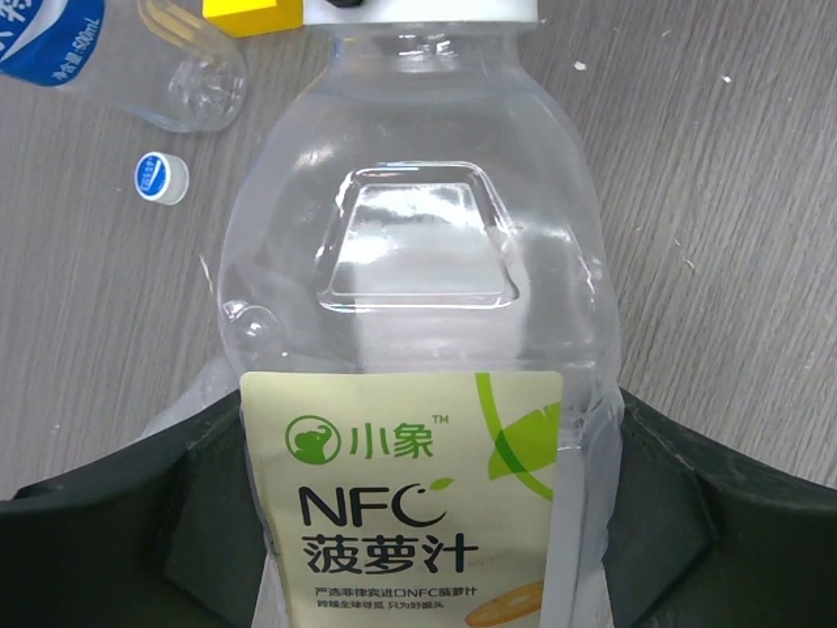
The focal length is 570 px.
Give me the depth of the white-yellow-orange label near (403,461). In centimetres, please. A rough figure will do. About 9 cm
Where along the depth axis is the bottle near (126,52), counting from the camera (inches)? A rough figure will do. About 10 in
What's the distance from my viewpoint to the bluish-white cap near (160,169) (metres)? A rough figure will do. About 0.34 m
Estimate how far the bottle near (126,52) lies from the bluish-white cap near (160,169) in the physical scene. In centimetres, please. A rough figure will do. About 9 cm
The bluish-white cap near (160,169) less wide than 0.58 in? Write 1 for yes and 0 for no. 0
